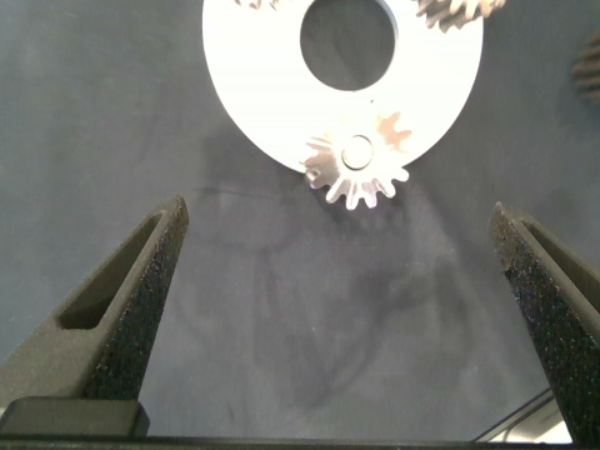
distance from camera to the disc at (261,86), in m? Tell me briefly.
The disc at (261,86) is at a depth of 0.20m.
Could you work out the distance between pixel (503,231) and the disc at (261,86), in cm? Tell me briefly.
The distance of pixel (503,231) from the disc at (261,86) is about 13cm.
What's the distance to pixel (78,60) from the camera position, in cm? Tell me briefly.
Pixel (78,60) has a depth from the camera of 19cm.
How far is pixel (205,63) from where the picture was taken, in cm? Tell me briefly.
The distance from the camera to pixel (205,63) is 20cm.
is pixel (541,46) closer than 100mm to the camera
no
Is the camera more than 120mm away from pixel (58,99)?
yes
